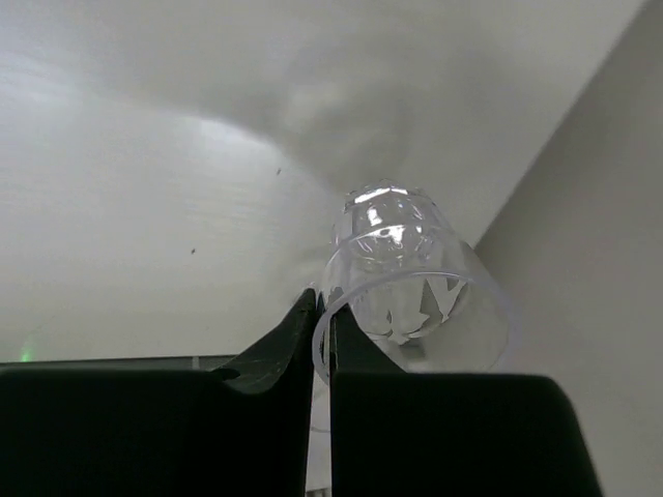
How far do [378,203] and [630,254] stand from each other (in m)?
0.13

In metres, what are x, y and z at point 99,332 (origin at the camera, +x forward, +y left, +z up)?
(0.224, 0.134, -0.049)

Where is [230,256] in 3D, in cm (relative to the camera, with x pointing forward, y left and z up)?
(21.0, 5.7, -0.5)

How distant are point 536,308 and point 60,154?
9.96 inches

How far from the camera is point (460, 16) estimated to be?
0.509ft

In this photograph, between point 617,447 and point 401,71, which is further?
point 617,447

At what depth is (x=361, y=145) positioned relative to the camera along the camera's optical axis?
0.18 meters

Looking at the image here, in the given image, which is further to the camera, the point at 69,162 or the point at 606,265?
the point at 606,265

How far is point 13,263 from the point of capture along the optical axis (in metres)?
0.18

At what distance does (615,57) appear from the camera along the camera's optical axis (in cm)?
18.6

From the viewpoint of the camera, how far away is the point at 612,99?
0.20 m

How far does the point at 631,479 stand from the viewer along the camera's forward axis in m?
0.19

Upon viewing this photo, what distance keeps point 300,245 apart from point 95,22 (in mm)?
128

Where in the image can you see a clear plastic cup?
(414,280)

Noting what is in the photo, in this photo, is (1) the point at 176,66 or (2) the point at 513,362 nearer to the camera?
(1) the point at 176,66

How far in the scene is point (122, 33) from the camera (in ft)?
0.43

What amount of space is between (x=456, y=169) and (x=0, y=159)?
0.637ft

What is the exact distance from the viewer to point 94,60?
0.440ft
